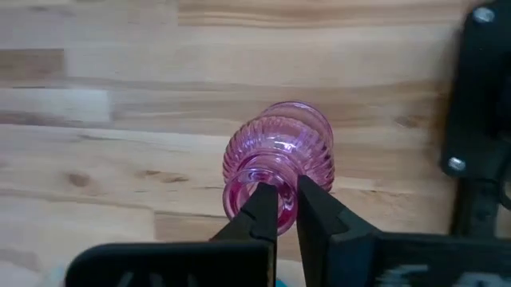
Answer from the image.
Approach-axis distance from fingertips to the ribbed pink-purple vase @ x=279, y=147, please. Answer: 1.2 centimeters
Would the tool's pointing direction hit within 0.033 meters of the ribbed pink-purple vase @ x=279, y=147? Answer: yep
